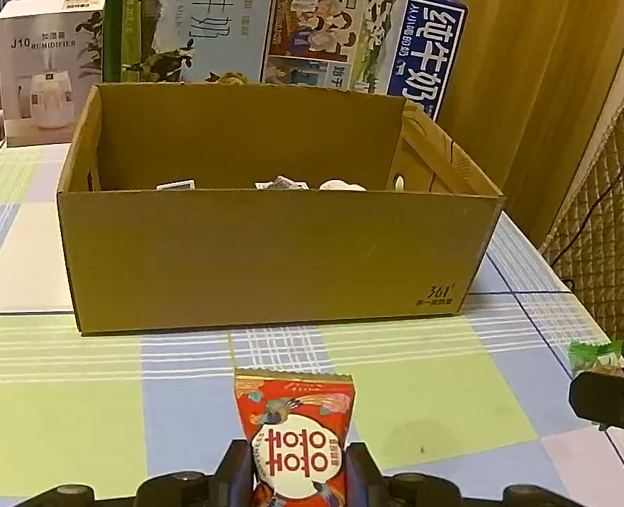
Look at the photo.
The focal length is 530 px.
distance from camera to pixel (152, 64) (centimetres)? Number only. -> 61.6
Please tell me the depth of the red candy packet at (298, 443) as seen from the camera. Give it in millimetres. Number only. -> 148
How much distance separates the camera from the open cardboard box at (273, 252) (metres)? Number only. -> 0.384
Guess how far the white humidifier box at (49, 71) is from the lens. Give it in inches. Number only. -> 22.6
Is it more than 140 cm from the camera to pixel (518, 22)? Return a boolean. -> false
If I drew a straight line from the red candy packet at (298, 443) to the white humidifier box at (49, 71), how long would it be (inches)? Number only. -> 23.8
